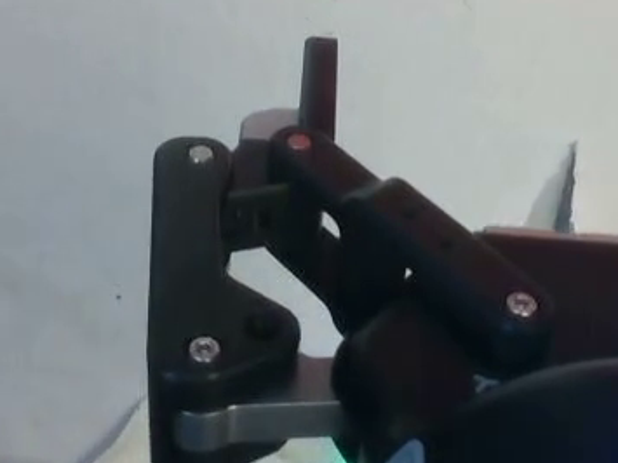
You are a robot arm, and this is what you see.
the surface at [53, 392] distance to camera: 0.701 meters.
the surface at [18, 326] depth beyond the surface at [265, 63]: 0.115 meters.
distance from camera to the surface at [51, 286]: 0.647 meters.
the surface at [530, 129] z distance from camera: 0.573 meters.
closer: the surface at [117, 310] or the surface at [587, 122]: The surface at [587, 122].
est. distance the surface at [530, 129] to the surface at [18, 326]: 0.333 meters.
